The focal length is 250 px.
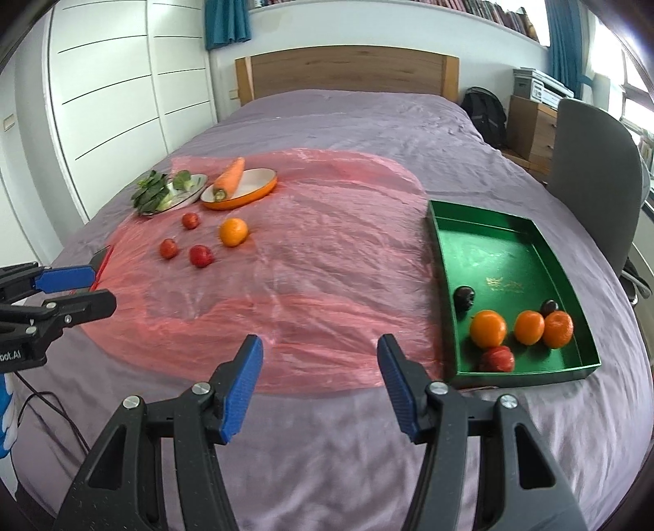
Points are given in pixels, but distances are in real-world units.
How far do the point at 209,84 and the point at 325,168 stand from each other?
179.3 centimetres

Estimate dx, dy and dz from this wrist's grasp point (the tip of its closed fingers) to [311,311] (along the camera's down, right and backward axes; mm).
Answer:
(1, -10, -123)

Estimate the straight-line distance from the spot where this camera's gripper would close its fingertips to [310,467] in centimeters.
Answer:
11.4

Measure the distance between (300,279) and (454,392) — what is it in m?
0.23

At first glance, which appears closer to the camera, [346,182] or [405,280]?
[405,280]

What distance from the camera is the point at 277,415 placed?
0.18 metres

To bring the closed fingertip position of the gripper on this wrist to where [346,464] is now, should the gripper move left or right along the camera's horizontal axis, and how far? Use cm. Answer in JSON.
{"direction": "right", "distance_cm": 2.0}

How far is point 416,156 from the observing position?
0.62 m

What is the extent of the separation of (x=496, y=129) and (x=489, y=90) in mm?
359

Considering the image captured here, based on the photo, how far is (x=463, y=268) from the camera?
0.980 feet

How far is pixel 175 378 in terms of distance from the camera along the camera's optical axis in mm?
208

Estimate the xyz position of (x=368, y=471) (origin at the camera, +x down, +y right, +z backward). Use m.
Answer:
(0.150, 0.037, -0.144)

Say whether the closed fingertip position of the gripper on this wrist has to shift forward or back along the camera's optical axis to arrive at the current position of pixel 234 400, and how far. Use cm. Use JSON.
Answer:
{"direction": "back", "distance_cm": 5.2}

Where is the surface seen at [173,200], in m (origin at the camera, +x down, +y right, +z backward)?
(-0.181, -0.365, -0.534)

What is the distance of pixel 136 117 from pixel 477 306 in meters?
1.60

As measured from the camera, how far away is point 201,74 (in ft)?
4.23

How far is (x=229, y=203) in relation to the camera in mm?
442

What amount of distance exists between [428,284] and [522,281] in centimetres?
15.7

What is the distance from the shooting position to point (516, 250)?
31.9 cm

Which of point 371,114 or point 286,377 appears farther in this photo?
point 371,114

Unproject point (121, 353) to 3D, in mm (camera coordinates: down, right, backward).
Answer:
(98, -240, -224)

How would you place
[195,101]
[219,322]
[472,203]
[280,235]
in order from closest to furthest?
[219,322]
[280,235]
[472,203]
[195,101]

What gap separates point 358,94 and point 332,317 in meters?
1.40

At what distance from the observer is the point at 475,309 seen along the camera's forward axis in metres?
0.25

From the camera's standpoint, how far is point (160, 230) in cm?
40.6

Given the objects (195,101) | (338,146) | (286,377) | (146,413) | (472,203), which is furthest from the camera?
(195,101)
